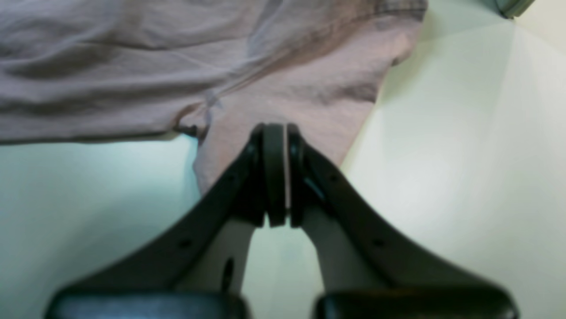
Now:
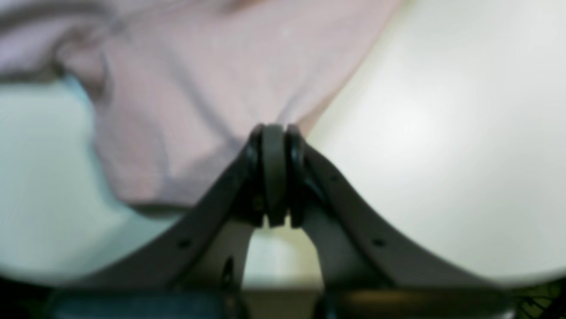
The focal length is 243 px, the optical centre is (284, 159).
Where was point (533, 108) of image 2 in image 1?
[492, 225]
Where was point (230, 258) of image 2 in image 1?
on the gripper
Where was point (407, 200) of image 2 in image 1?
hidden
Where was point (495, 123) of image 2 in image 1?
[461, 238]
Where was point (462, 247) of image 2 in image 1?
out of view
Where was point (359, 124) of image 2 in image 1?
hidden
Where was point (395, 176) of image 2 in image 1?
hidden
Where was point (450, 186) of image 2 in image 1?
hidden
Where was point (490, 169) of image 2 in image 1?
hidden
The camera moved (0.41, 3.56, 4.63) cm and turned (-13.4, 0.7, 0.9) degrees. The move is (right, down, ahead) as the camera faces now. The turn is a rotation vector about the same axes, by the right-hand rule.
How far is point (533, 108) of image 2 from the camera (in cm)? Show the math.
In image 1: (492, 225)
Lens distortion: small
With the camera's turn undone = (492, 225) rotated by (13.4, -0.7, -0.9) degrees = (481, 163)
Parallax in y = 163 - 108 = 55 px
Pixels from centre = 163 - 159 = 4 px
Depth = (focal length · move down - pixels from centre · move ahead) / parallax = (243 · 3.56 - 4 · 4.63) / 55 = (865.08 - 18.52) / 55 = 846.56 / 55 = 15.4 cm
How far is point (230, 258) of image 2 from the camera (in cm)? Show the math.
In image 1: it moves with the camera, so can't triangulate
Estimated depth ≈ 7.2 cm
